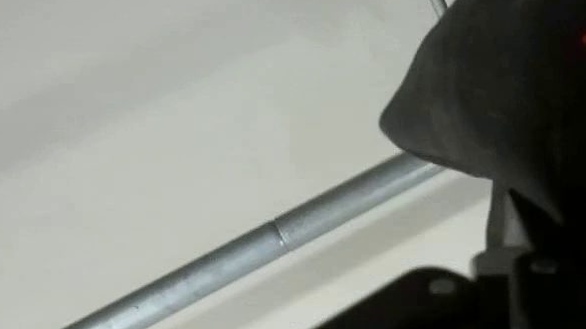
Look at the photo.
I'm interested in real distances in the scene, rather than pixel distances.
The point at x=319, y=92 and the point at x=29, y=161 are 11.1 in apart.
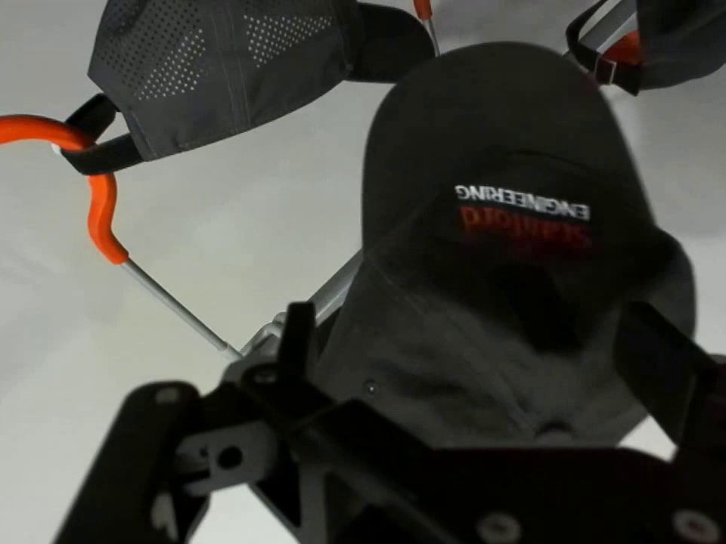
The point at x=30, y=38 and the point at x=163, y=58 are 32.4 in apart.
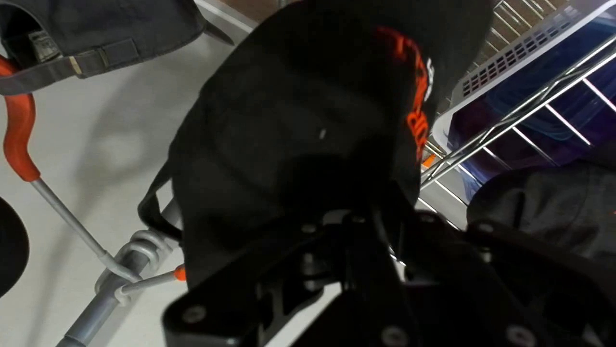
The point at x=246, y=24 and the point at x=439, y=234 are 53.7 in apart.
